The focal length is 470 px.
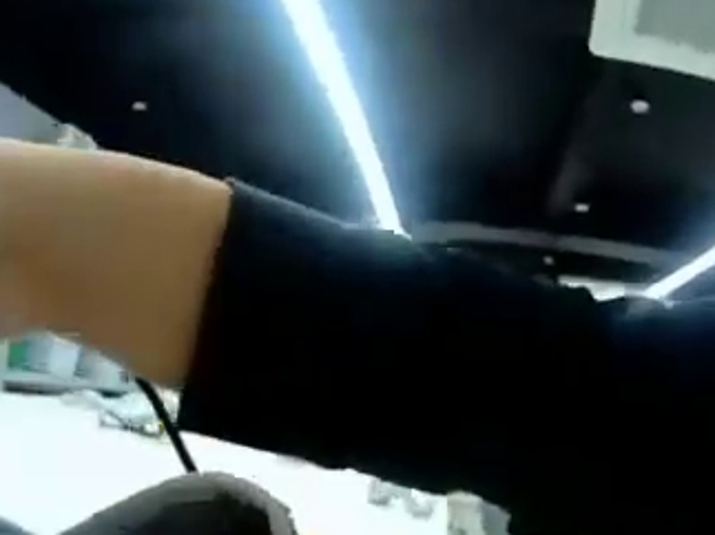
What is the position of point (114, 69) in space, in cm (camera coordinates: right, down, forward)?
(-154.0, -139.2, 263.4)

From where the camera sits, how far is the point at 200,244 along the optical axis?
130 millimetres

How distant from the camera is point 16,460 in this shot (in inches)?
18.62

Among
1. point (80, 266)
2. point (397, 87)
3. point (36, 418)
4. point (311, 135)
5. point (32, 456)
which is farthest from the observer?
point (311, 135)

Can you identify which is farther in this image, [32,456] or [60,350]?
[60,350]

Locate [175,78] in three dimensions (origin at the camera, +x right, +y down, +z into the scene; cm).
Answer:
(-115.8, -132.1, 282.2)

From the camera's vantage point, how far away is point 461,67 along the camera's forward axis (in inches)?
102.13

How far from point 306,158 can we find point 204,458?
337.5 cm

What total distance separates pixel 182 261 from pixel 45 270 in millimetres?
41

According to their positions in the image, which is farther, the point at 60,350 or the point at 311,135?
the point at 311,135

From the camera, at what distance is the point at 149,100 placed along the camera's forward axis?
302.4 centimetres

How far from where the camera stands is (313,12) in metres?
2.065

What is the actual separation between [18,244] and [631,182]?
402.5cm

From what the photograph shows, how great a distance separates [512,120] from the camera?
2.998 m

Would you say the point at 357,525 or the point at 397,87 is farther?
the point at 397,87

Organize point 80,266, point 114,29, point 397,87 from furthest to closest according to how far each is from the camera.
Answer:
1. point 397,87
2. point 114,29
3. point 80,266

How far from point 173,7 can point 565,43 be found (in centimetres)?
210.4

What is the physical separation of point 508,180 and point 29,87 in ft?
12.441

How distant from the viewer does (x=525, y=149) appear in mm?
3292

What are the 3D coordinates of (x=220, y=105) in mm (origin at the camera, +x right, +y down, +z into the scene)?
(-945, -1208, 3165)

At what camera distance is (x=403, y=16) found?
2258mm

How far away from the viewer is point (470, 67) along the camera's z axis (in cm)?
256.7

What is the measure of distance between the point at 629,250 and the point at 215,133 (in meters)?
4.297
